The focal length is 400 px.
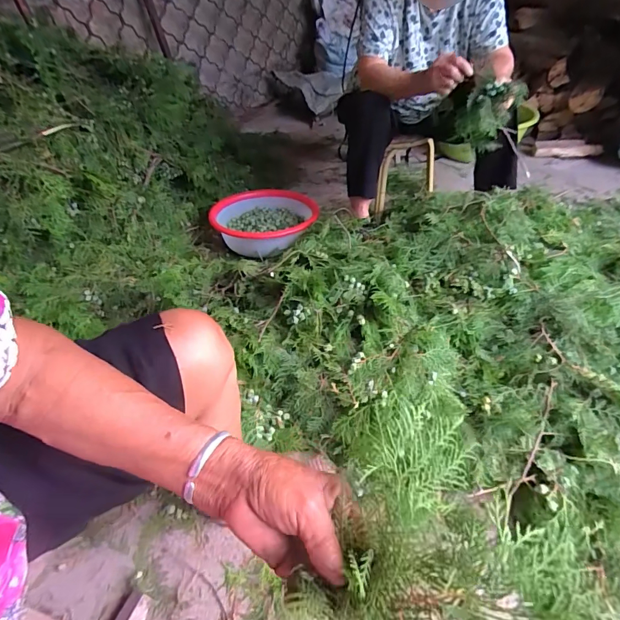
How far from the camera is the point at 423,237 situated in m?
0.948

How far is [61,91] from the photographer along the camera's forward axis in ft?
4.063

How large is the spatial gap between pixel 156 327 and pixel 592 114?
7.101 feet

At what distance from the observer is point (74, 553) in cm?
70.9

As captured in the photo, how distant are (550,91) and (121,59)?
189.1cm

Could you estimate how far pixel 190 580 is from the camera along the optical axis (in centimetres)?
66.1

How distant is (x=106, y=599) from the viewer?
2.146 feet

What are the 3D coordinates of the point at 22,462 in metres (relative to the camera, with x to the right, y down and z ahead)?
(-0.275, 0.146, 0.385)

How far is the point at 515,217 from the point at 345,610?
3.228ft

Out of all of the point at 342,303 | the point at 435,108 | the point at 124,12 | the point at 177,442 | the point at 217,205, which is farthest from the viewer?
the point at 124,12

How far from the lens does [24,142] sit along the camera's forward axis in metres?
1.038

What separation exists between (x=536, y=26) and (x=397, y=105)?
46.88 inches

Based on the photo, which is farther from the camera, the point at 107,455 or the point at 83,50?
the point at 83,50

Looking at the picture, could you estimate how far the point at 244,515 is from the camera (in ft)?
0.983

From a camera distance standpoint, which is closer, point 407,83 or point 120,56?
point 407,83

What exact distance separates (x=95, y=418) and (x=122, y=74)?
5.062 ft

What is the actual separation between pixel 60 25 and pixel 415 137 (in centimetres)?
135.3

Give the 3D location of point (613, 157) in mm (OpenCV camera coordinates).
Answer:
(1290, -650, 1712)

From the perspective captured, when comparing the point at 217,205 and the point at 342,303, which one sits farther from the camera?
the point at 217,205

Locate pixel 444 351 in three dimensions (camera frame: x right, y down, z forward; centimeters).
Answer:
(26.8, 8.2, 80.4)

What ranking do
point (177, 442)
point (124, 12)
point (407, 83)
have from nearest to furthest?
point (177, 442), point (407, 83), point (124, 12)

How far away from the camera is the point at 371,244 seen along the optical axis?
3.473 ft

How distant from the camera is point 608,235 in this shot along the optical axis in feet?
3.380
